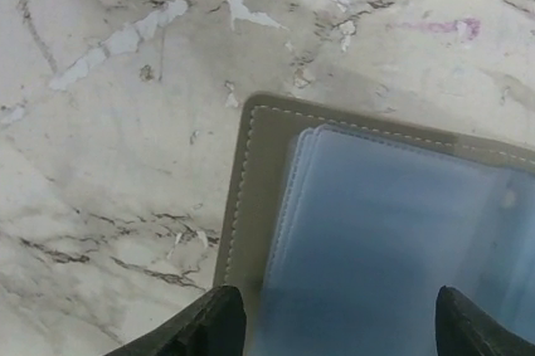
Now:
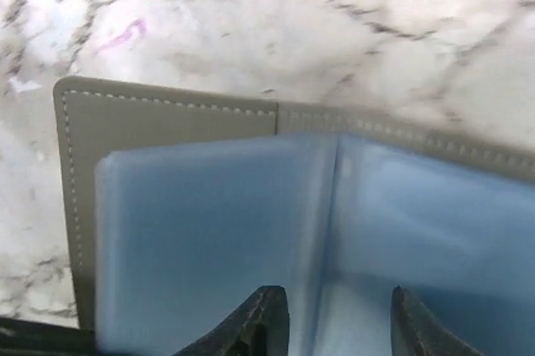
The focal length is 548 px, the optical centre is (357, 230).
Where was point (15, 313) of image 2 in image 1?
[82, 256]
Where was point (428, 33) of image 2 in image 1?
out of view
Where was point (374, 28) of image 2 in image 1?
out of view
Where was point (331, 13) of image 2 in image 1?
out of view
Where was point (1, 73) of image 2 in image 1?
out of view
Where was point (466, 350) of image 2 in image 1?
on the gripper
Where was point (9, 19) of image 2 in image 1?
out of view
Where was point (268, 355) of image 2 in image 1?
on the gripper
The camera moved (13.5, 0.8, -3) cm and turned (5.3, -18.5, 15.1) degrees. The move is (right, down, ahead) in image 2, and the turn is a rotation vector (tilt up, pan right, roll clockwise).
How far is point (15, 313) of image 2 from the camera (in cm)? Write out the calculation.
Same point in image 1: (82, 256)
Lens distortion: small
With the camera's turn undone = (82, 256) rotated by (-5.3, 18.5, -15.1) degrees = (295, 345)
Shift in x = 295 - 15 = 280 px
Pixels from centre = 295 - 357 = -62 px
Depth = (focal length · move right - pixels from centre · move ahead) / shift = (548 · 13.5 - (-62) · (-3)) / 280 = (7398 - 186) / 280 = 7212 / 280 = 25.8 cm
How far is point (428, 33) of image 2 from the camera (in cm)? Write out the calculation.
Same point in image 1: out of view, so can't triangulate
Depth by eye ≈ 13.5 cm
